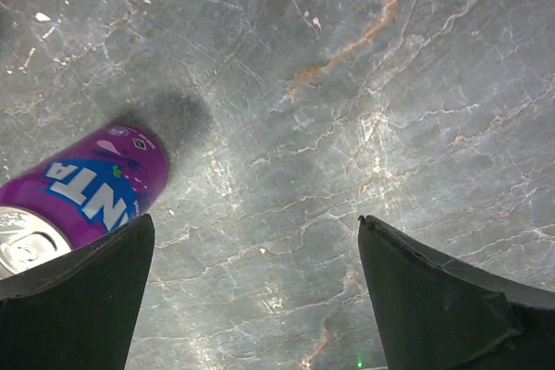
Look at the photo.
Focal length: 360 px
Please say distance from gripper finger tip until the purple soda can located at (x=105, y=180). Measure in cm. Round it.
10 centimetres
